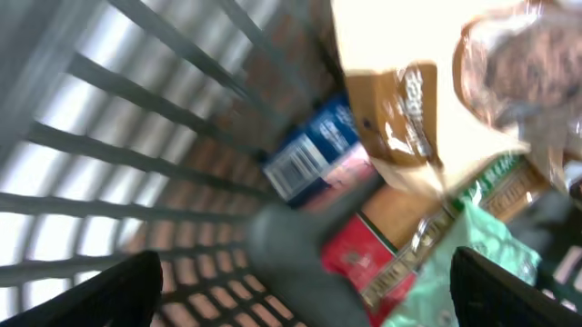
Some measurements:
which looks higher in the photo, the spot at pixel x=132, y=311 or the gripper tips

The gripper tips are higher in the photo.

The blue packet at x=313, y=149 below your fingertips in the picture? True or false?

False.

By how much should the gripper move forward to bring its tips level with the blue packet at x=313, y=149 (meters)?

The approach depth from the fingertips to the blue packet at x=313, y=149 is about 0.145 m.

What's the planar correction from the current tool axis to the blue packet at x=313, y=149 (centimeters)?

The in-plane displacement from the gripper axis to the blue packet at x=313, y=149 amounts to 1.7 cm right and 2.1 cm down.

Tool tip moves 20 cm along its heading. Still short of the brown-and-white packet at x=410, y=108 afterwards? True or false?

False

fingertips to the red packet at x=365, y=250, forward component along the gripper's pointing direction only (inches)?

In the pointing direction, the distance still to close between the jaws and the red packet at x=365, y=250 is 4.4 in.

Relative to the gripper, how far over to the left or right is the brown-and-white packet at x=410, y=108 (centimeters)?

Compared with the fingertips, the brown-and-white packet at x=410, y=108 sits off to the side by 7.4 cm right.

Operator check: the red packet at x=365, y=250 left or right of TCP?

With respect to the fingers, the red packet at x=365, y=250 is located on the right.

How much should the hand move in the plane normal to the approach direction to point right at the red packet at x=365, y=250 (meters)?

Aligning the claw with the red packet at x=365, y=250 in the gripper frame takes 0.059 m right and 0.095 m down.

